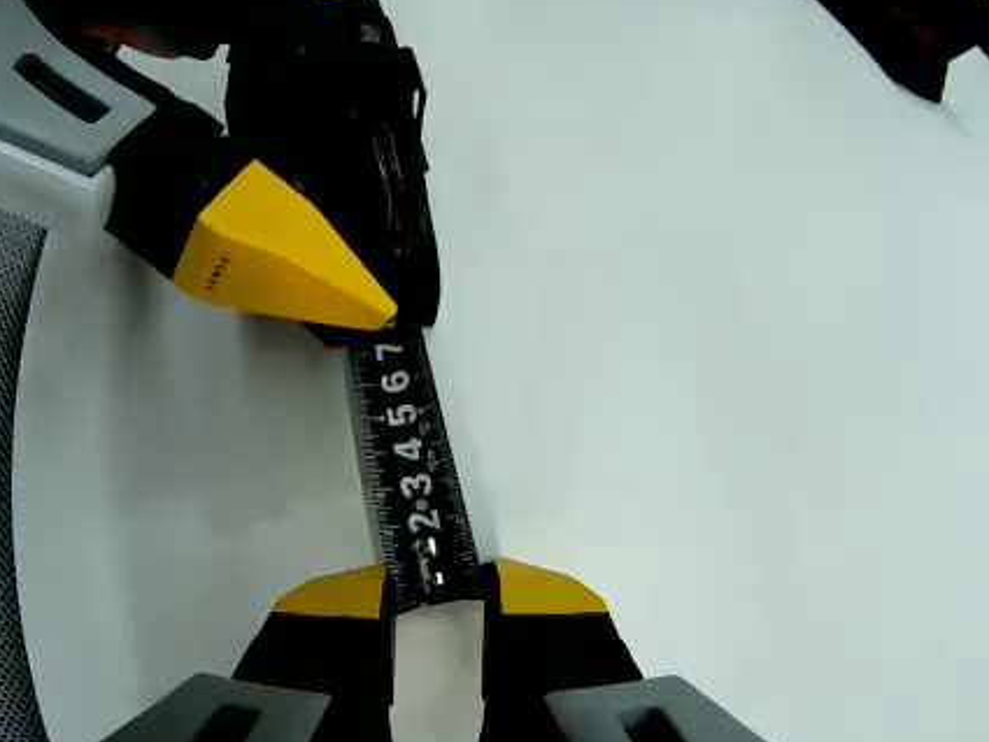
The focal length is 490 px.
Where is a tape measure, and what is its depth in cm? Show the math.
Location: (413, 484)
Edges: (364, 477), (450, 456)
Apparent size = √((450 − 364)² + (477 − 456)²) = 89 px
Real size ≈ 2.2 cm
Distance from the camera = focal length × real size ÷ apparent size = 490 × 2.2 ÷ 89 = 12.1 cm
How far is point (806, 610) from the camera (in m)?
0.107
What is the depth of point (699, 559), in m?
0.121
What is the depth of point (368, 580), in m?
0.091
